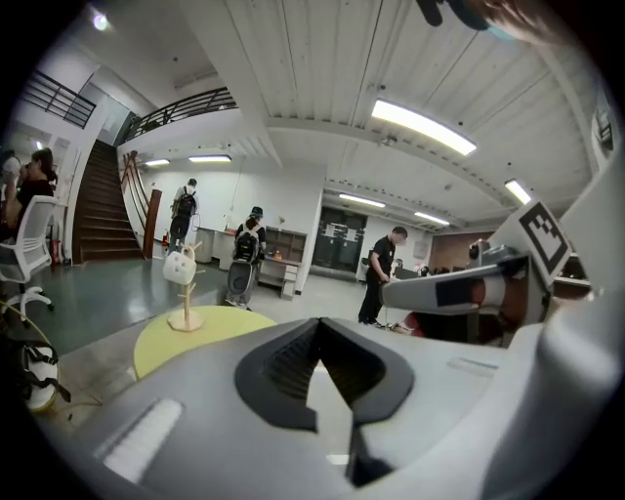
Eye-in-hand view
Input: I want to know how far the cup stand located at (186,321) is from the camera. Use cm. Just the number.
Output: 43.4
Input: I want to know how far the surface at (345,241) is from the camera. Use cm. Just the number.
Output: 462.2
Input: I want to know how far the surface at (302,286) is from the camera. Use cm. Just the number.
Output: 306.9
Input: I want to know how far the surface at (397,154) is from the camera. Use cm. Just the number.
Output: 198.5
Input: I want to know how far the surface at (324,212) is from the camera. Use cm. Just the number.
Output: 461.1
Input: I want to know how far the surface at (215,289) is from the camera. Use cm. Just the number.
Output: 171.9
